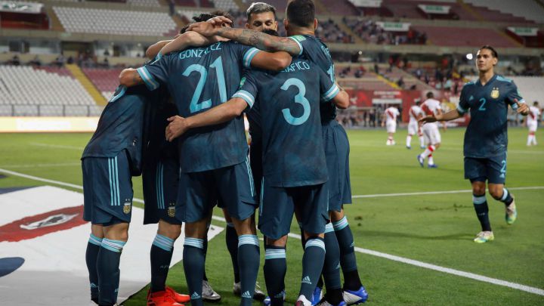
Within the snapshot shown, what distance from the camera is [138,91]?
15.4ft

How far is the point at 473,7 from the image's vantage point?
76812mm

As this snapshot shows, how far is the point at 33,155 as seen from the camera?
21.0 metres

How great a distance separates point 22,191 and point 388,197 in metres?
6.55

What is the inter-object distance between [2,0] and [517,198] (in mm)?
53302

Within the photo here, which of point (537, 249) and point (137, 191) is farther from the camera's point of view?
point (137, 191)

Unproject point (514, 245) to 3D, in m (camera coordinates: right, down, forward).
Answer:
(2.81, 1.07, 7.38)

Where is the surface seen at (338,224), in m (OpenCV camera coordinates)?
(0.56, 0.60, 5.30)

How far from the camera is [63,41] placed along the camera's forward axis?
5641cm

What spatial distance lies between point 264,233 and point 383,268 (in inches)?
85.3

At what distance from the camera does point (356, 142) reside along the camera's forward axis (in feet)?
98.2

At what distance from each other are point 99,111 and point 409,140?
23.8 meters

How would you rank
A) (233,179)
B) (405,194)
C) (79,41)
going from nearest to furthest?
(233,179) < (405,194) < (79,41)

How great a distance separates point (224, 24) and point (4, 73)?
46.1 meters

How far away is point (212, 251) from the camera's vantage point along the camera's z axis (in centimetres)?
687

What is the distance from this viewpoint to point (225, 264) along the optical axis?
6320mm

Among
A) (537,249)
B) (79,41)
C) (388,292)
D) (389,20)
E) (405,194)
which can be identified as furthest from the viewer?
(389,20)

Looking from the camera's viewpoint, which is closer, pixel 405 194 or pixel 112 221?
pixel 112 221

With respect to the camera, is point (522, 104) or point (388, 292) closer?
point (388, 292)

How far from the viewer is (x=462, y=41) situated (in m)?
68.4

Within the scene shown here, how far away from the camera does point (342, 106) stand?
4.74 meters

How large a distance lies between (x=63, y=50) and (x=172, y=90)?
57043 mm

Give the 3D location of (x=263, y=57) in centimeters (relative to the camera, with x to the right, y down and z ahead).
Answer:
(-6, -64, 432)
